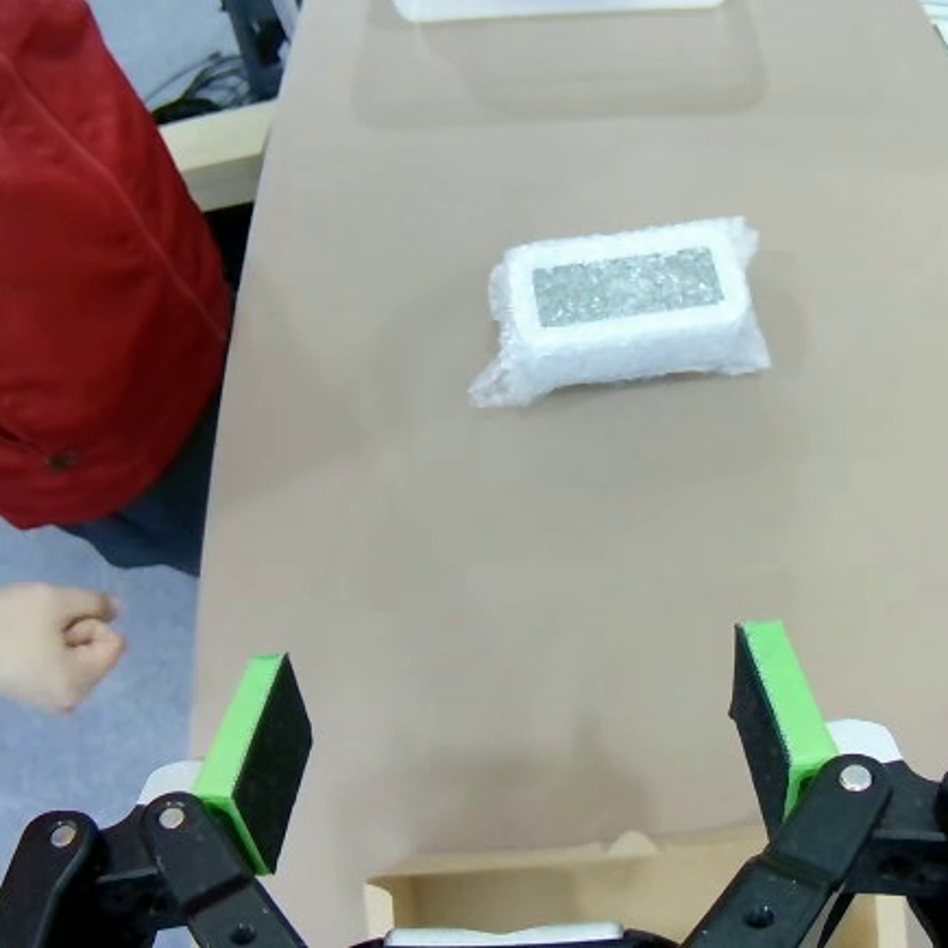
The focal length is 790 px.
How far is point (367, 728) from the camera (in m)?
0.426
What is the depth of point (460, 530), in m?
0.465
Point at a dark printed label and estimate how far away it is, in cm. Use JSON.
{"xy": [626, 312], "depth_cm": 44.6}
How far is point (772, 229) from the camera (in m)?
0.521
